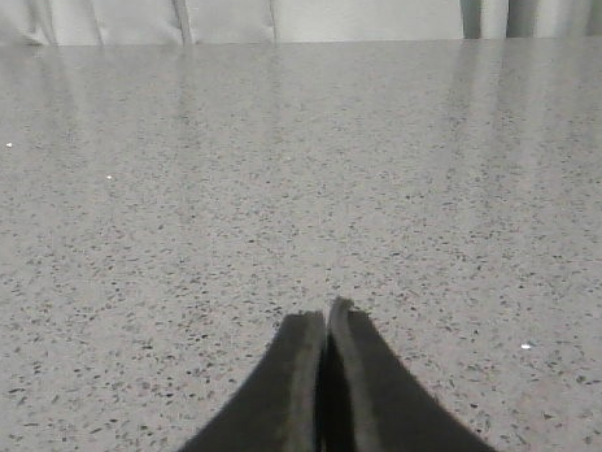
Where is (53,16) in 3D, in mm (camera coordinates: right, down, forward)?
(-258, -220, 675)

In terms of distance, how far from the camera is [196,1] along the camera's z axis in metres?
0.645

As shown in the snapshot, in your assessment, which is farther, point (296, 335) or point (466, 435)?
point (296, 335)

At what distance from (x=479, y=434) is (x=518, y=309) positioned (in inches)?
2.63

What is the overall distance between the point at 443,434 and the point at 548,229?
246mm

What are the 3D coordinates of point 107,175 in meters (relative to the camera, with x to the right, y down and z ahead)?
(-0.113, -0.029, 0.375)

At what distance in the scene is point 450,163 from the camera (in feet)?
1.218

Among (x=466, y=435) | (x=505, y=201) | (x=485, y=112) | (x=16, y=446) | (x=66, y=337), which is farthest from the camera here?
(x=485, y=112)

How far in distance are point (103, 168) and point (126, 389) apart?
20.0 cm

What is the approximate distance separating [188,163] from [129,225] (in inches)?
3.14

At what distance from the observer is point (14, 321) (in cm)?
25.3

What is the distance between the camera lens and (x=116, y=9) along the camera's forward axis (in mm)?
657

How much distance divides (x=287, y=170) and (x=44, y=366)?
184 millimetres

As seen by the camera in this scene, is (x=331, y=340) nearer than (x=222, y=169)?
Yes

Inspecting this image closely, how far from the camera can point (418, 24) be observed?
2.122 feet

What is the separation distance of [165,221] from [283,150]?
108 mm

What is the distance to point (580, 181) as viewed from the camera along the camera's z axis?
1.118 ft

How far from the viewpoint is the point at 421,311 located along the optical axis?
0.806ft

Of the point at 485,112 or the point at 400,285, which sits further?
the point at 485,112

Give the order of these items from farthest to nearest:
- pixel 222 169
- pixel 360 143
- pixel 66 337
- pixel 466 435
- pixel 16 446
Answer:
pixel 360 143
pixel 222 169
pixel 66 337
pixel 16 446
pixel 466 435

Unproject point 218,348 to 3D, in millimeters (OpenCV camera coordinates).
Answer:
(-30, 44, 232)

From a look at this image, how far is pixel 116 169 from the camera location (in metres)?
0.382

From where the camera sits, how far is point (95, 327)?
24.7 centimetres
